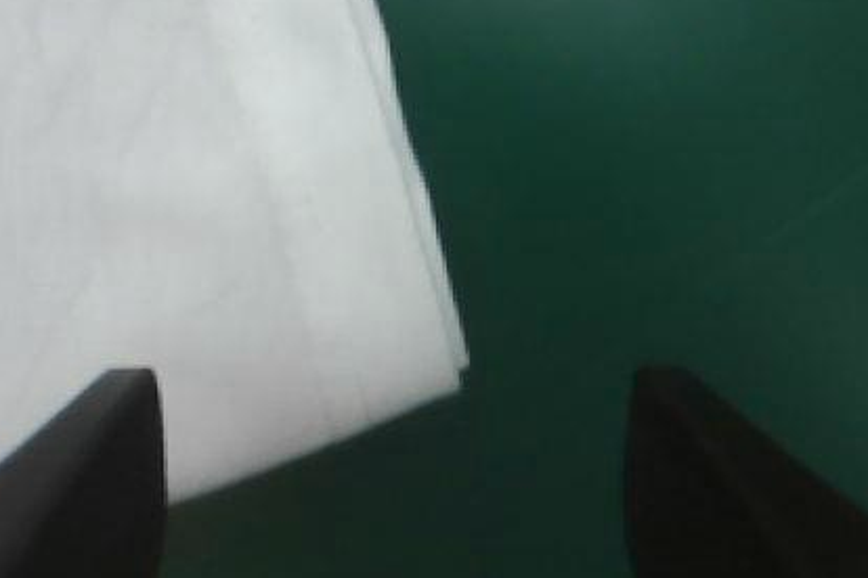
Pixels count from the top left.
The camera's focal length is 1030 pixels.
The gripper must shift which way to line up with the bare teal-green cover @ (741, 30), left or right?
Right
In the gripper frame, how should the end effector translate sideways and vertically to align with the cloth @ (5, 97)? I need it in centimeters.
6.2 centimeters to the left, 2.4 centimeters up
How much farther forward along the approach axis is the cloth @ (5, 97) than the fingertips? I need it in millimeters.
About 57 millimeters
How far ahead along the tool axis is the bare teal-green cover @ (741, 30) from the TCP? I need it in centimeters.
About 6.4 centimeters
